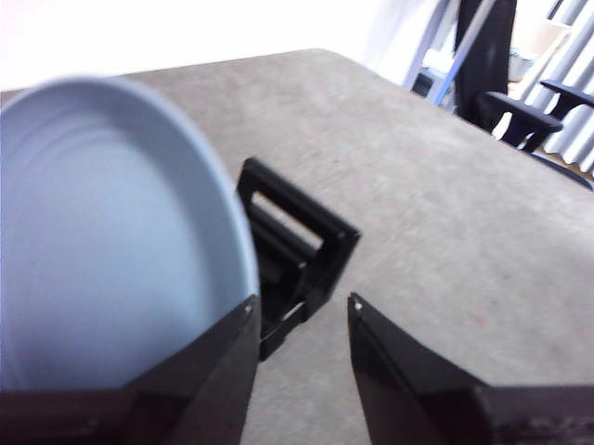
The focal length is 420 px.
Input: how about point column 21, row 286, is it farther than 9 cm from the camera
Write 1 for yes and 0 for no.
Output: 1
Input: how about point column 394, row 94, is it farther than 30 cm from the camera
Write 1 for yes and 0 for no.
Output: 1
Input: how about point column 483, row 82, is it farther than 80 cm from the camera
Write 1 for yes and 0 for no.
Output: 1
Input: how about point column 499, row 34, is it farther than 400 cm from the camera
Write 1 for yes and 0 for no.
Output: 0
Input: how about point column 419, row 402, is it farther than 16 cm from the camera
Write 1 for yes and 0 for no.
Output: 0
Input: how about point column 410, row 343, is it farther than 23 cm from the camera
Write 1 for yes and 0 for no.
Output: 0
